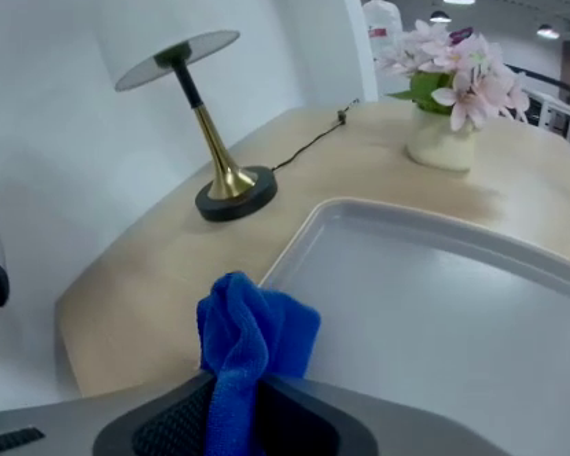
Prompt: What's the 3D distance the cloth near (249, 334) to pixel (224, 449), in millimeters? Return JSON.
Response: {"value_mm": 55}

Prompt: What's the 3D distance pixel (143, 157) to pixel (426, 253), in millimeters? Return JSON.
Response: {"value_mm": 502}

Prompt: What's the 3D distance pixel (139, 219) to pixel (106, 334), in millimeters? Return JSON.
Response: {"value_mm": 289}

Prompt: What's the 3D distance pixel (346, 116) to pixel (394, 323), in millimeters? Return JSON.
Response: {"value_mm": 606}

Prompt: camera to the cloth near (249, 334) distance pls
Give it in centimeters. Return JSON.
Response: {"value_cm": 8.9}

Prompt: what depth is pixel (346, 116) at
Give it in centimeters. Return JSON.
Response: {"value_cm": 58.4}

